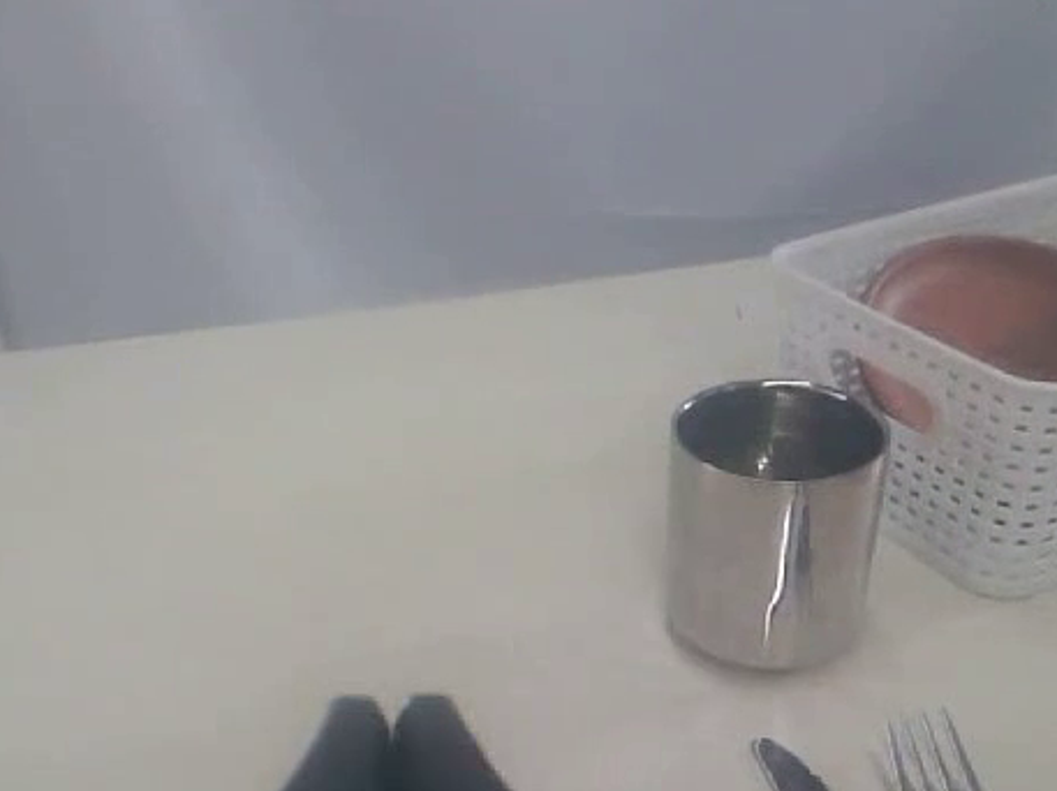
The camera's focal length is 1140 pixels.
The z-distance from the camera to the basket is 370 mm.
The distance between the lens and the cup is 384 mm.
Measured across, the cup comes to 61 mm.
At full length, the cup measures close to 95 mm.
